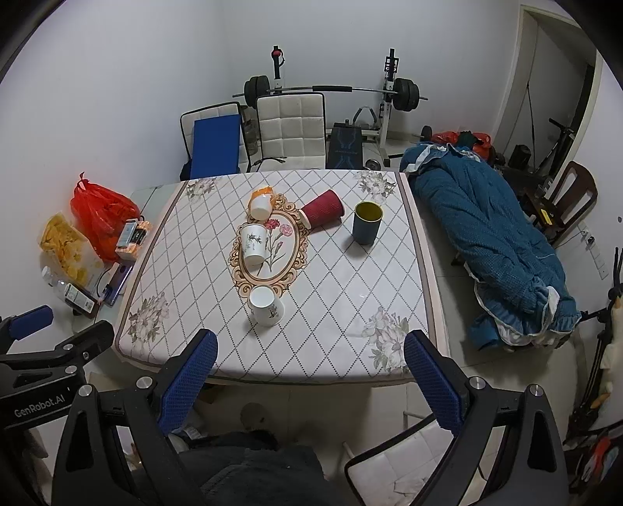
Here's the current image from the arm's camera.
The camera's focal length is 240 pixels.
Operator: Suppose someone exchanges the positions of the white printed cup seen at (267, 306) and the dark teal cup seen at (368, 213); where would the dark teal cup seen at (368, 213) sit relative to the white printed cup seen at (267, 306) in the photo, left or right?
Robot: Left
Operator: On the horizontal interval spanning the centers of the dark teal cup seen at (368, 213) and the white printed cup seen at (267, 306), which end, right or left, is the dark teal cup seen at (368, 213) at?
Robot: Right
